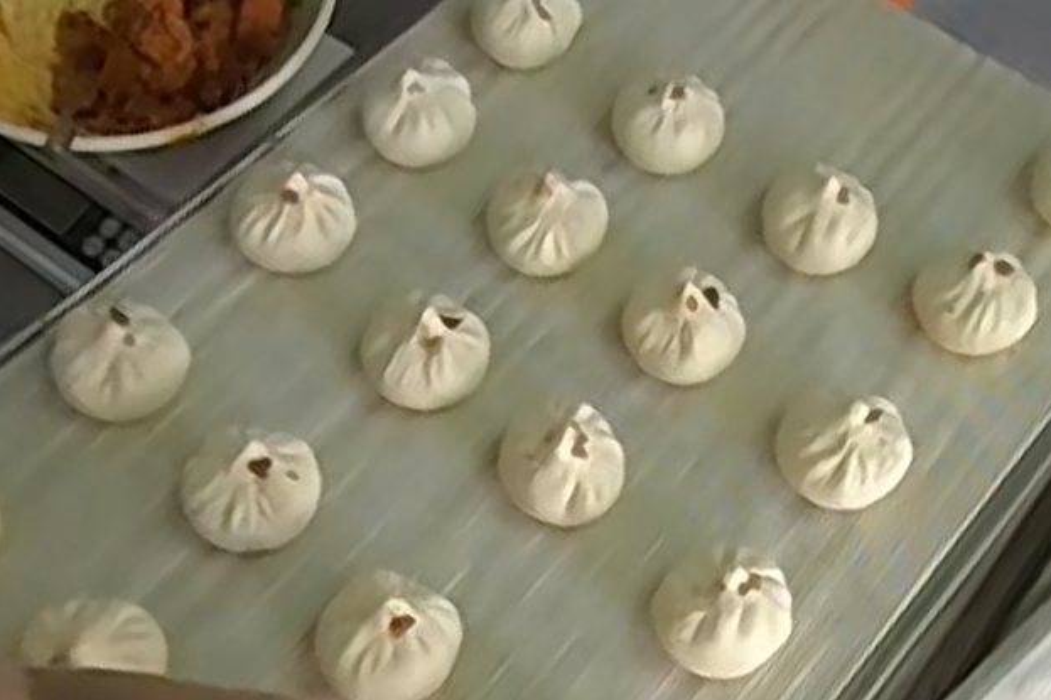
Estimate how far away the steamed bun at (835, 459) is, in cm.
57.6
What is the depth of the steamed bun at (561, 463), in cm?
56.6
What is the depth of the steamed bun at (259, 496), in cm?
55.5
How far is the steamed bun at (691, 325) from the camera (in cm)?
60.4
